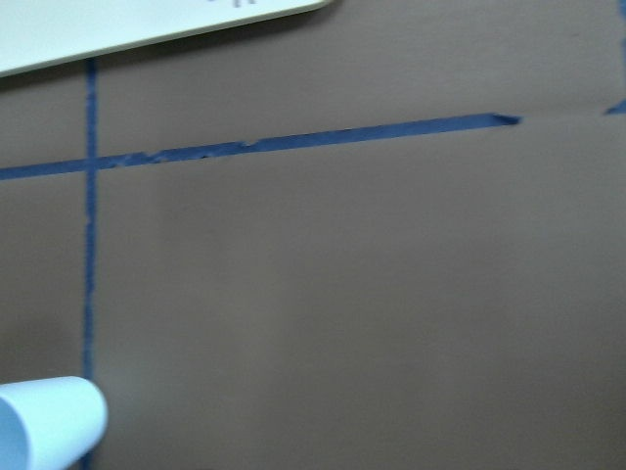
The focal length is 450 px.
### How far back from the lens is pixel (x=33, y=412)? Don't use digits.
twenty-seven centimetres

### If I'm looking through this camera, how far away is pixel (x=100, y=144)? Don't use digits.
thirty-six centimetres

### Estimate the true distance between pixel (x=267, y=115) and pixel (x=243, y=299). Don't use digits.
fourteen centimetres

